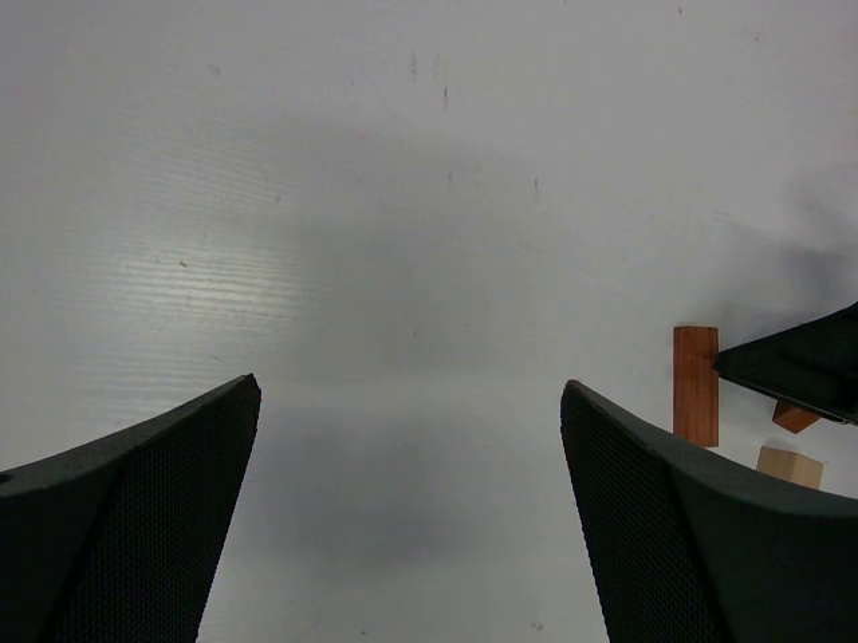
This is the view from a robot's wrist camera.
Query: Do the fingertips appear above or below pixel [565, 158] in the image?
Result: below
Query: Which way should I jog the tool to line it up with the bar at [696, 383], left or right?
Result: right
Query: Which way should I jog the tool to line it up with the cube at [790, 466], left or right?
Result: right
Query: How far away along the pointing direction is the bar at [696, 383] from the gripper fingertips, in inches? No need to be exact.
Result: 5 inches
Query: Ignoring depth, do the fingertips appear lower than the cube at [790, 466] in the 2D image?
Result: no
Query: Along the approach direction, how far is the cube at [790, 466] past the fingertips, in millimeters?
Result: 88 millimeters
